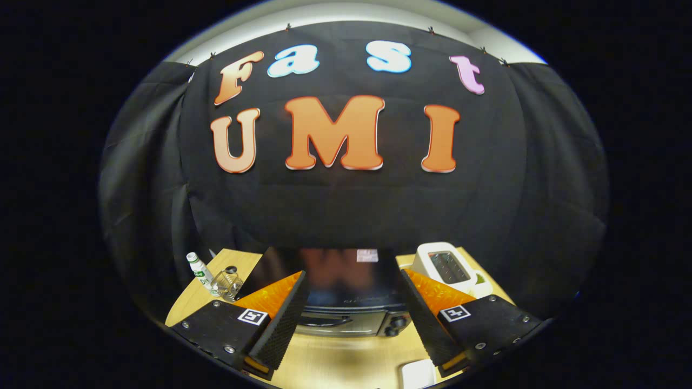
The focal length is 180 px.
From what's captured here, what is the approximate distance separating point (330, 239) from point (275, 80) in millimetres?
790

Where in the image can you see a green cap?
(191,256)

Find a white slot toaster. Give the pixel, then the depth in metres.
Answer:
(446, 267), 0.353 metres

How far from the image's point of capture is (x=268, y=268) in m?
0.313

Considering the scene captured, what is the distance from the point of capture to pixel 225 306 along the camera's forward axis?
62mm

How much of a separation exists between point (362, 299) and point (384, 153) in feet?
1.660

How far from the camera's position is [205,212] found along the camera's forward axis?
703 mm

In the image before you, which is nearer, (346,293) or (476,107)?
(346,293)

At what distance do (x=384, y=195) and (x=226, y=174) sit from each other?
0.682m

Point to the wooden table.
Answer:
[346,359]

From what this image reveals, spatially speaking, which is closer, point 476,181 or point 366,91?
point 366,91

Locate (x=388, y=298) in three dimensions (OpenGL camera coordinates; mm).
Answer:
(61, -183, -246)

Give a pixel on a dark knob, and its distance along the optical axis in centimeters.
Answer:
(399,322), 22.2 centimeters

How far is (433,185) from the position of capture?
2.023ft

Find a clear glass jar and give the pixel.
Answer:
[227,283]

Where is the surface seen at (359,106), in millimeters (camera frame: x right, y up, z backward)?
(30, 373, -525)

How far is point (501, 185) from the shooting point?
0.607 meters

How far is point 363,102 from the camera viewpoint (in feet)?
1.709

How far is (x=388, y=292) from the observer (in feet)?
0.853

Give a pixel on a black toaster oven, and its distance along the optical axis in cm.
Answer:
[335, 281], 29.3 cm

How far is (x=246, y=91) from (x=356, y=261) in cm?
83.4

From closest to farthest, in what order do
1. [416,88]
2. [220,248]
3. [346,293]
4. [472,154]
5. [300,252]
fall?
1. [346,293]
2. [300,252]
3. [416,88]
4. [472,154]
5. [220,248]

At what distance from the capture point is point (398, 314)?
216 mm
